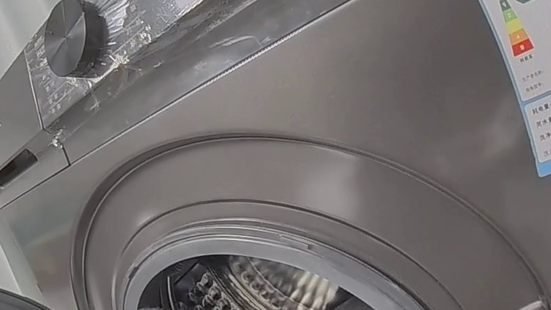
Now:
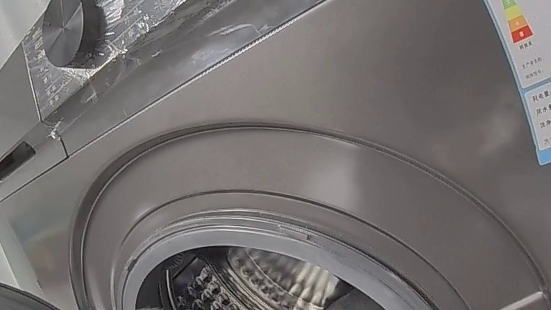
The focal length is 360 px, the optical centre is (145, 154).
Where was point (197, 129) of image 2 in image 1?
[199, 139]
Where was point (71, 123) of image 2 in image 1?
[73, 132]
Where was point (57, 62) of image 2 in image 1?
[60, 71]
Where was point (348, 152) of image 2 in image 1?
[348, 163]
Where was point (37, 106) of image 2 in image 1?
[40, 114]
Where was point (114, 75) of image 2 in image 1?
[117, 85]
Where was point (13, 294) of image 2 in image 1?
[14, 300]
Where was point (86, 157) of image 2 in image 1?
[88, 165]
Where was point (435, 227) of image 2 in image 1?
[434, 237]
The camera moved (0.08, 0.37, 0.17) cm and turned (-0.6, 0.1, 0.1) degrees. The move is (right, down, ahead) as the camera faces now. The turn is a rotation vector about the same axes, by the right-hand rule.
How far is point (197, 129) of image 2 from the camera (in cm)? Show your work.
In image 1: (199, 139)
Lens distortion: small
Corrected for the turn = (199, 139) rotated by (0.6, -0.1, -0.1) degrees = (198, 135)
Disparity in y = 135 − 129 = 6 px, too small to triangulate
Estimated depth ≈ 23.7 cm
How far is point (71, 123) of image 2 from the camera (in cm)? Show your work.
In image 1: (73, 132)
Lens distortion: small
Corrected for the turn = (73, 132) rotated by (0.6, -0.1, -0.1) degrees = (72, 128)
Disparity in y = 128 − 123 = 5 px, too small to triangulate
Estimated depth ≈ 30.8 cm
